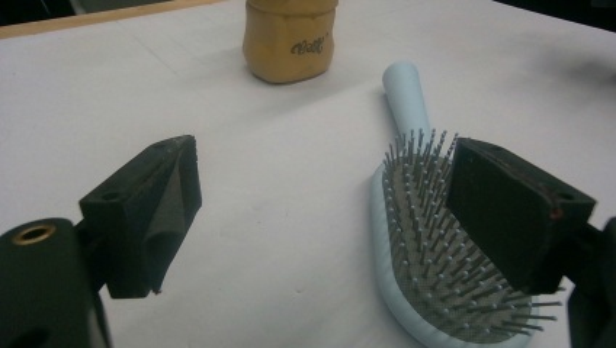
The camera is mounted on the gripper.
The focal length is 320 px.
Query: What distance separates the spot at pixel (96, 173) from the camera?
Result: Its depth is about 25.6 centimetres.
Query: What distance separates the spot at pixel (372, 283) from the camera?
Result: Its depth is about 21.6 centimetres.
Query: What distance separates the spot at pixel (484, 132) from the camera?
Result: Its depth is about 35.5 centimetres.
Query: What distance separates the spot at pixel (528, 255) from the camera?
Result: Its depth is about 7.5 centimetres.
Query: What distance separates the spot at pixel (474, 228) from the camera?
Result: Its depth is about 9.5 centimetres.
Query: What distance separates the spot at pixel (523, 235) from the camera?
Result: Its depth is about 7.7 centimetres.
